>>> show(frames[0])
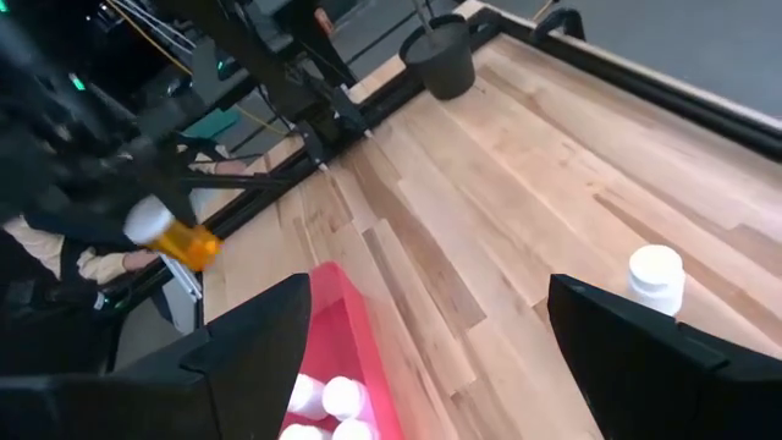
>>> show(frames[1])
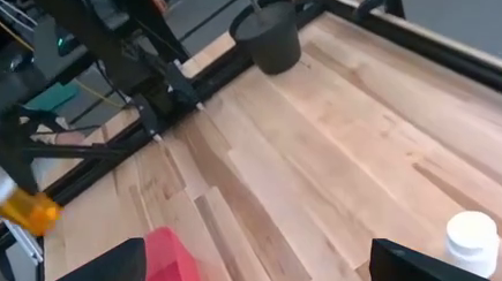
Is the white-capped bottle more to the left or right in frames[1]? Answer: right
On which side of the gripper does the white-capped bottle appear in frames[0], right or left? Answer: right
